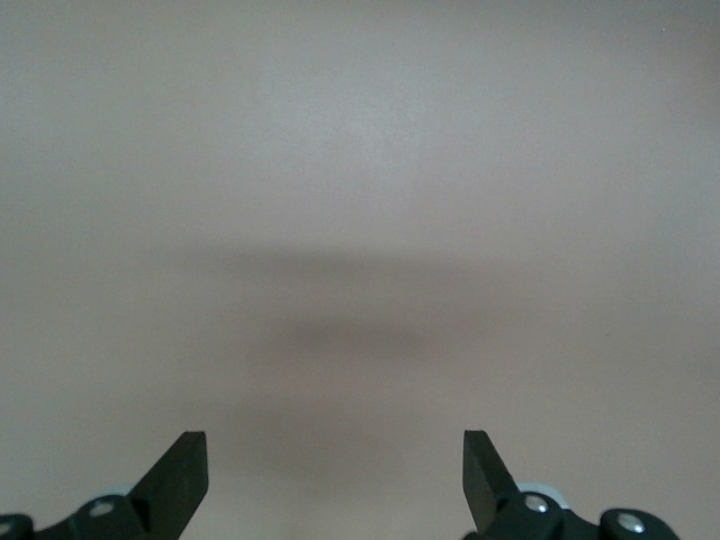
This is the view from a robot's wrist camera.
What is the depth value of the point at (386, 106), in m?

Its depth is about 0.471 m.

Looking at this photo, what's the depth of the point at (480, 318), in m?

0.532 m, roughly.

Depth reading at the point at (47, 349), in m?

Estimated at 0.537 m.

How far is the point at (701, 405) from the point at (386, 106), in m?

0.544 m or so.

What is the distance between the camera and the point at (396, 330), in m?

Roughly 0.534 m.

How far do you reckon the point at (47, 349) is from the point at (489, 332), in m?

I'd say 0.548 m.

